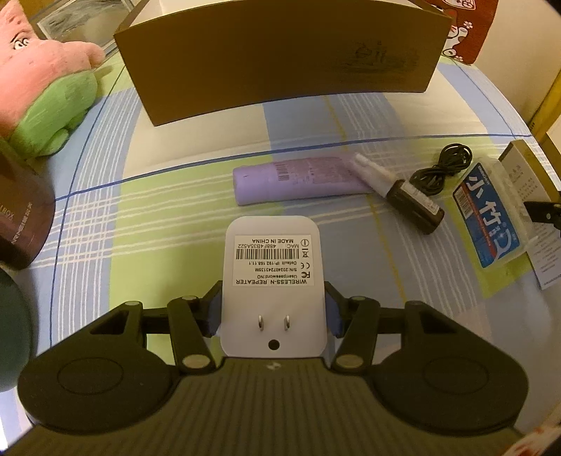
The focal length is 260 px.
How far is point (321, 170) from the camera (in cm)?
19.8
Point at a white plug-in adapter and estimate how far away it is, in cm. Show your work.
Position in the image: (271, 281)
Edges: (222, 287), (324, 287)
Apparent span = 324 − 222 = 102 px
Actual span ≈ 5.4 cm
Distance = focal length × actual span ÷ apparent span = 260 × 5.4 ÷ 102 = 13.8 cm
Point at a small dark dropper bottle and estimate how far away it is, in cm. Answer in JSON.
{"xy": [413, 203], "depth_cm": 17.7}
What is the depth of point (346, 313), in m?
0.10
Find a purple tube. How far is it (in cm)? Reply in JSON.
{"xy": [297, 178], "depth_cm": 18.9}
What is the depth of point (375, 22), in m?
0.18
